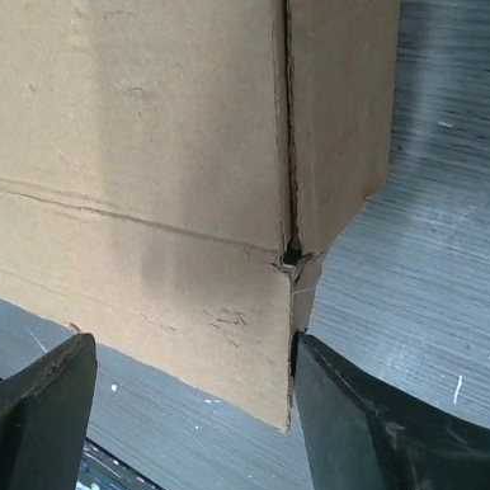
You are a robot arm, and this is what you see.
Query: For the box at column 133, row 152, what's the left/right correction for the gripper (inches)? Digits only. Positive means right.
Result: -0.6
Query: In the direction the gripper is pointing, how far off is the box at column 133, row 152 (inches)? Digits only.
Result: 1.1
